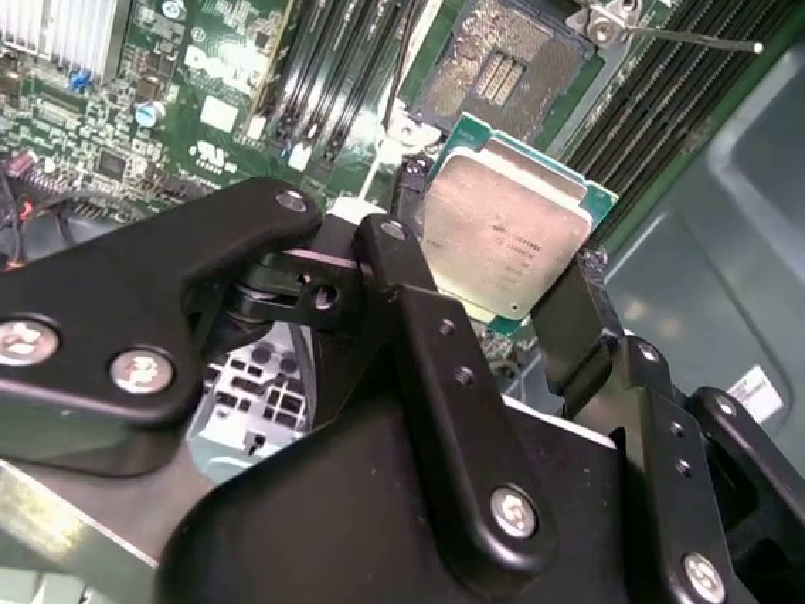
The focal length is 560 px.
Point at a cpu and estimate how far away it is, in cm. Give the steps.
Position in the image: (508, 228)
Edges: (426, 189), (566, 269)
Size in pixels = √((566 - 426)² + (269 - 189)²) = 161 px
True size ≈ 4.4 cm
Depth = focal length · true size / size in pixels = 560 · 4.4 / 161 = 15.3 cm
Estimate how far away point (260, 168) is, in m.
0.25
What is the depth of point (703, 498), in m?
0.08
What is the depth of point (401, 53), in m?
0.21
